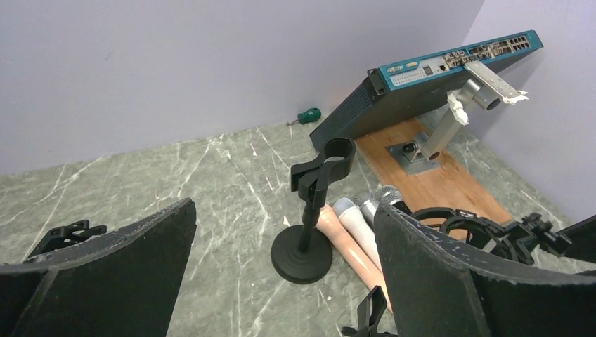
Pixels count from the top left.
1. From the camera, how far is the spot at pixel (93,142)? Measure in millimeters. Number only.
623
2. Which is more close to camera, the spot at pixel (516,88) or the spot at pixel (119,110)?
spot at pixel (119,110)
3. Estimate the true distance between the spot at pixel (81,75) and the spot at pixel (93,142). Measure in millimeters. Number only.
155
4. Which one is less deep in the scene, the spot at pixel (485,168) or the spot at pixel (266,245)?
spot at pixel (266,245)
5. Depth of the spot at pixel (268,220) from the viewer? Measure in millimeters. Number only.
590
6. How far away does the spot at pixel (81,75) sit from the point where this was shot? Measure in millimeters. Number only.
523
